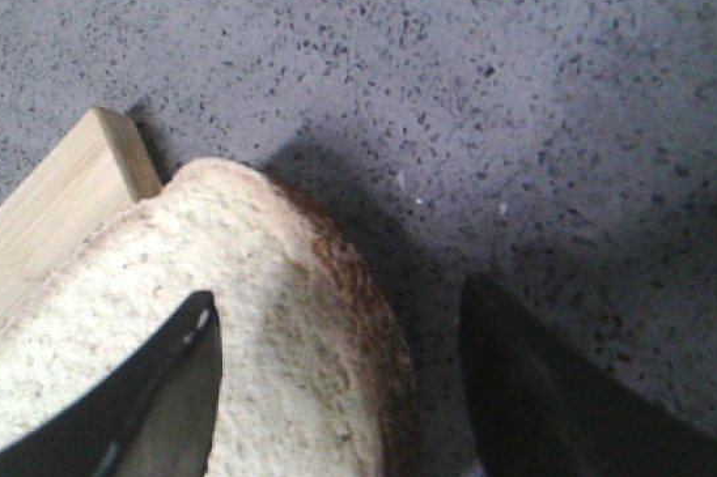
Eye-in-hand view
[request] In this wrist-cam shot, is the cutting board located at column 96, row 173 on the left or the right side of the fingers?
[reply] My answer: left.
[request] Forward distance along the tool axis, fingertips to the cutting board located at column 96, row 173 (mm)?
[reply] It's 97 millimetres.
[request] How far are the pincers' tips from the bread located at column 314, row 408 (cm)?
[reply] I estimate 2.4 centimetres.
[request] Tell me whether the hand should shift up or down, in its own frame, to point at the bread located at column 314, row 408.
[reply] It's down in the gripper's frame.
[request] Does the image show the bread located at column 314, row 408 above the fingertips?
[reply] No.
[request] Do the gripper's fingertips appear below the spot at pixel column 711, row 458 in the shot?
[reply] No.
